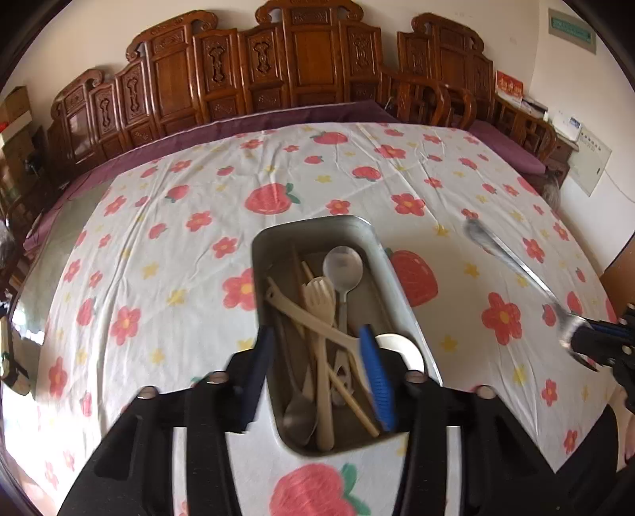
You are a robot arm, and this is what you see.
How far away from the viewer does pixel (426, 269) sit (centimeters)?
about 27.3 cm
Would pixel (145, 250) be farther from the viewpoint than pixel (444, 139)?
no
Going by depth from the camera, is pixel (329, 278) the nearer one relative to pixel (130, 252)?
yes
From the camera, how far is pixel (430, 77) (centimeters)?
about 92.0 cm
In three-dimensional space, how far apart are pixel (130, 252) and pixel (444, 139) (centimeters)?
about 74.8 cm
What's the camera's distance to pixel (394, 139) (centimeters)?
about 49.4 cm
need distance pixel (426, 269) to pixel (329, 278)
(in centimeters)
about 12.0 cm
